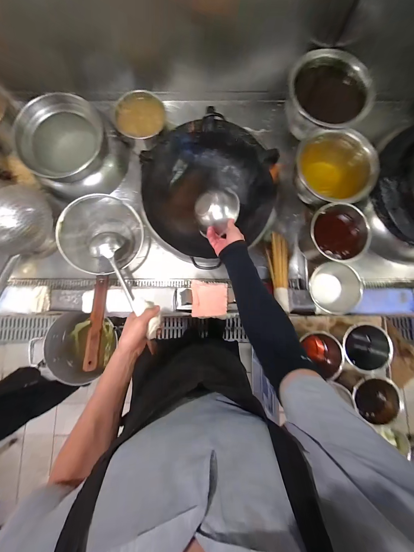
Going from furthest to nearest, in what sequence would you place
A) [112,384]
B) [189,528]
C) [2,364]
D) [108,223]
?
[2,364] → [108,223] → [112,384] → [189,528]

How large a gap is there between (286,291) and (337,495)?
56.0cm

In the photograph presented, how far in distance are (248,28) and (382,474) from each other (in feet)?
5.10

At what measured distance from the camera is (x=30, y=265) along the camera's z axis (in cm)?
86.0

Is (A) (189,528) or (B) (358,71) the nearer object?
(A) (189,528)

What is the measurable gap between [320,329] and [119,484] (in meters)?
0.72

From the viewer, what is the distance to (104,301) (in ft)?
2.36

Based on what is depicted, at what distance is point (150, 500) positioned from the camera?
204mm

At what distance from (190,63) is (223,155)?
0.79 metres

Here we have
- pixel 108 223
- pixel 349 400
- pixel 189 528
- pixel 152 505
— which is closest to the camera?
pixel 189 528

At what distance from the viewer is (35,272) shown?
869mm

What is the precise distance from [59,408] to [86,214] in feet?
4.69

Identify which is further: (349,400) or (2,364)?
(2,364)

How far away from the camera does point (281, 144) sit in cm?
92.5

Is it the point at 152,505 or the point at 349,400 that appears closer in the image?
the point at 152,505

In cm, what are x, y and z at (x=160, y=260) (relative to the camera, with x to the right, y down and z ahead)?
(-18.9, -6.2, 85.3)

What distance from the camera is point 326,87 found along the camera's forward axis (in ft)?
2.37

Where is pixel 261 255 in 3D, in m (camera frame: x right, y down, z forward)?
(0.226, -0.086, 0.866)

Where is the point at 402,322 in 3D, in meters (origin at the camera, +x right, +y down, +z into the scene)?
(1.320, 0.315, 1.407)

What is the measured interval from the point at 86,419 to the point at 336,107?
1.16 meters

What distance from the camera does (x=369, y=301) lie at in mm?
721

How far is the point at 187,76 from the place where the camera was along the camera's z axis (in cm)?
115.9

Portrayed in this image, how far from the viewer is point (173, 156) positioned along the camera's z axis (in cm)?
71.7
